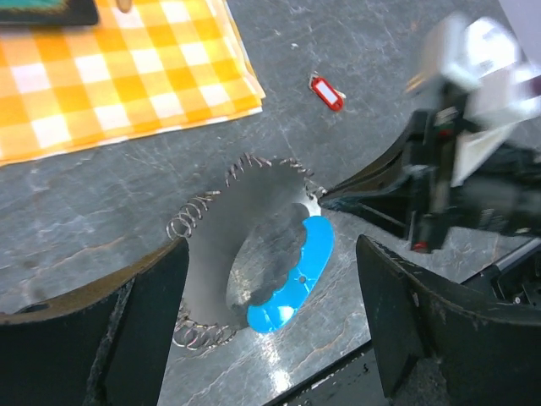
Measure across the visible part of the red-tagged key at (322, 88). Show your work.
Physical span ≈ 5.5 cm
Endpoints: (310, 76), (342, 107)
Span in the image = √((342 − 310)² + (107 − 76)²) = 45 px
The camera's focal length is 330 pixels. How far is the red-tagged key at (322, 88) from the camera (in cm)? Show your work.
Distance from the camera = focal length × physical span ÷ span in the image = 330 × 5.5 ÷ 45 = 40.3 cm
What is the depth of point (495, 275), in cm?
44.0
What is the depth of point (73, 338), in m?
0.064
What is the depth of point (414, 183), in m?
0.206
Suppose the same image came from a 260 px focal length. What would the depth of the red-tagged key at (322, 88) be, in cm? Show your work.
Distance from the camera = focal length × physical span ÷ span in the image = 260 × 5.5 ÷ 45 = 31.8 cm
